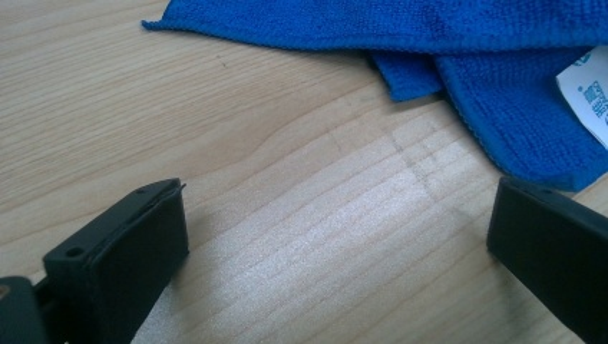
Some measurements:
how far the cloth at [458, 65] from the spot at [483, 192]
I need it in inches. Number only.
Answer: 1.8
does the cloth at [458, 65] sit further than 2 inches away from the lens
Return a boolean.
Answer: True
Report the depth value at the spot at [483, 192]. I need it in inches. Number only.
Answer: 4.1
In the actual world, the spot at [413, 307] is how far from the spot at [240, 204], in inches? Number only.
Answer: 2.4
